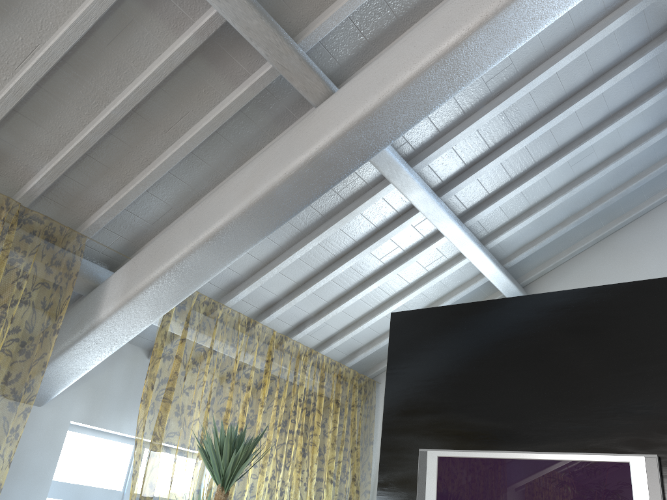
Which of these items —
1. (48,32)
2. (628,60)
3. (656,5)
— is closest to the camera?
(48,32)

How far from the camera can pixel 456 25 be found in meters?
2.79

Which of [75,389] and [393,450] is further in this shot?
[75,389]

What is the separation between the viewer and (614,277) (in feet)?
16.8

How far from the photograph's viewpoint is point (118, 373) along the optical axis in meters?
4.61

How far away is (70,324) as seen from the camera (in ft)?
12.3

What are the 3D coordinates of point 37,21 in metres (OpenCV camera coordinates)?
(-1.42, -1.09, 2.76)

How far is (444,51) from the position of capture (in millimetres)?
2796

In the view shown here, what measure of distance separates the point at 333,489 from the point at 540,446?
9.55 metres

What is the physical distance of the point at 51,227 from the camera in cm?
887

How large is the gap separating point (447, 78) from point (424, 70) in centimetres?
15

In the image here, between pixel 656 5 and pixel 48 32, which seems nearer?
pixel 48 32

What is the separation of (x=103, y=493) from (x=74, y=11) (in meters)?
3.52

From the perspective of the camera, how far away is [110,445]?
4.62m

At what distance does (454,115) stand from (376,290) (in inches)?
71.4

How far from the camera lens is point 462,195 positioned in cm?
446

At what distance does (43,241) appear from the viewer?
8765mm

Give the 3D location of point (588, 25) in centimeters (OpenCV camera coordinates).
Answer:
(159, -140, 360)

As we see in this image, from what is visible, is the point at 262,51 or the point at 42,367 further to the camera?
the point at 42,367

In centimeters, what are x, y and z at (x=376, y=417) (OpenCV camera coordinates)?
(44, 172, 591)

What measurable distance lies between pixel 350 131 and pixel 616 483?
2256 mm

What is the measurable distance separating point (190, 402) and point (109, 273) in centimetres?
673

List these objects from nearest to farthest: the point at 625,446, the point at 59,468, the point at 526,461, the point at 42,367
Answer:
the point at 625,446
the point at 526,461
the point at 59,468
the point at 42,367
